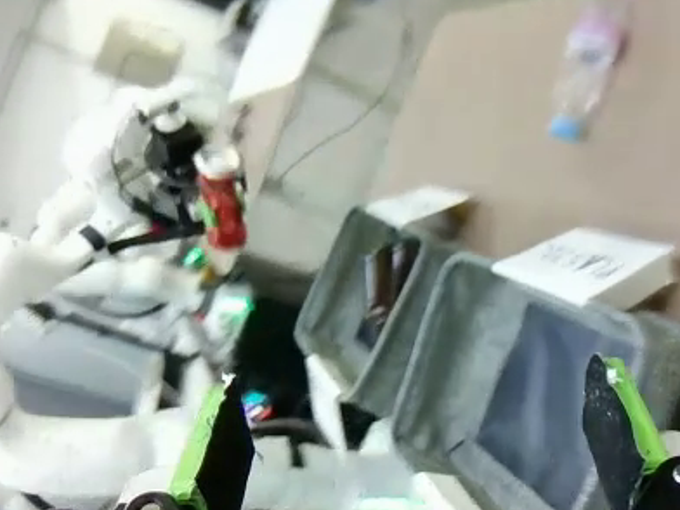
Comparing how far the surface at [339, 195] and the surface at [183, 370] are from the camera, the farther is the surface at [339, 195].
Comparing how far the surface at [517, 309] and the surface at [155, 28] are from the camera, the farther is the surface at [155, 28].
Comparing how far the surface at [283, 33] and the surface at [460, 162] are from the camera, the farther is the surface at [283, 33].
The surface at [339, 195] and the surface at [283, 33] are 69 cm apart.
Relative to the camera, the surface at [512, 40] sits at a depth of 81 cm.
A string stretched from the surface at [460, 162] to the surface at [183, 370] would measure 157 cm.
